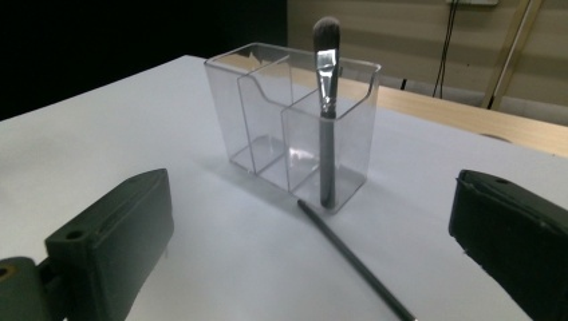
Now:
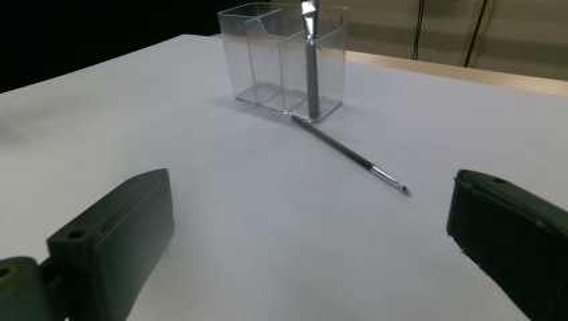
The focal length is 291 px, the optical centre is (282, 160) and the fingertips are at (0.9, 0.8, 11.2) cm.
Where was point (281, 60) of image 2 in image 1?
[285, 123]
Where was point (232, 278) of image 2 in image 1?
out of view
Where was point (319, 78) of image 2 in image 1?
[336, 159]
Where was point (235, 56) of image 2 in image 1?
[226, 115]
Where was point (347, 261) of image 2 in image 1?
out of view
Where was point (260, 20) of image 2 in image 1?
[259, 77]
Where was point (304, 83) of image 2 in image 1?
[316, 152]
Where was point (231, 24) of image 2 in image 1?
[221, 80]
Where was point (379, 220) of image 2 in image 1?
out of view
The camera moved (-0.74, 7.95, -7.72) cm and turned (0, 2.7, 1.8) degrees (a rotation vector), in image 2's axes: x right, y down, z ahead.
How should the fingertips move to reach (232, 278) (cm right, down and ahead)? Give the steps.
Match in image 1: out of view, so can't triangulate
Depth ≈ 17.4 cm
Right of the camera = (x - centre x) * depth / focal length = (232 - 282) * 17.4 / 291 = -3.0 cm
Down from the camera = (y - centre y) * depth / focal length = (278 - 160) * 17.4 / 291 = 7.1 cm
From the fingertips = (right, down, depth) - fingertips = (-3.0, 7.1, 17.4) - (0.9, 0.8, 11.2) = (-3.9, 6.3, 6.2) cm
If I closed now, would that point be between the fingertips? no
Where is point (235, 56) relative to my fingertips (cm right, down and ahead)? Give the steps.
Match in image 1: (226, 115)
Lens distortion: small
Without the rotation = (226, 115) rotated by (0, -2.7, -1.8) degrees = (210, 117)
Disparity in y = 117 - 56 = 61 px
Pixels from centre = 117 - 160 = -43 px
Depth = (focal length * move down - pixels from centre * move ahead) / disparity = (291 * 7.95 - (-43) * (-7.72)) / 61 = (2313.45 - 331.96) / 61 = 1981.49 / 61 = 32.5 cm
Right of the camera = (x - centre x) * depth / focal length = (235 - 282) * 32.5 / 291 = -5.2 cm
Down from the camera = (y - centre y) * depth / focal length = (56 - 160) * 32.5 / 291 = -11.6 cm
From the fingertips = (right, down, depth) - fingertips = (-5.2, -11.6, 32.5) - (0.9, 0.8, 11.2) = (-6.1, -12.4, 21.3) cm
If I closed now, would that point be between the fingertips? no
